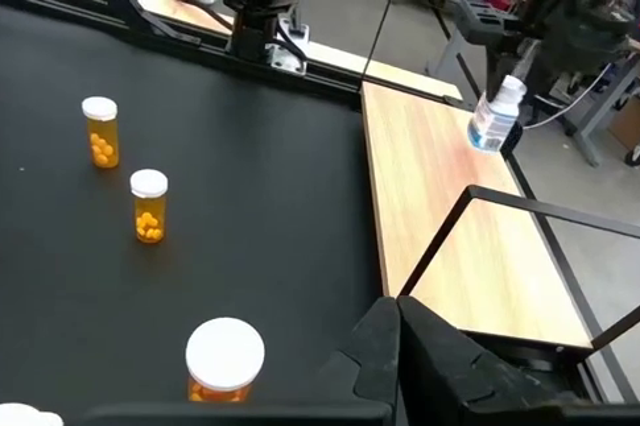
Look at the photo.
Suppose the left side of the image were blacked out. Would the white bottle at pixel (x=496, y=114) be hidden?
No
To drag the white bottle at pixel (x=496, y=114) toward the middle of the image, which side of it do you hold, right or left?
Left
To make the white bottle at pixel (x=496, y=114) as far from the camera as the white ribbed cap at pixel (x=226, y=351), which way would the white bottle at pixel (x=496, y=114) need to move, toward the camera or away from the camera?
Toward the camera
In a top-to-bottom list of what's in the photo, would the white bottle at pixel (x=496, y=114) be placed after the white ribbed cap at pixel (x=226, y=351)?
No
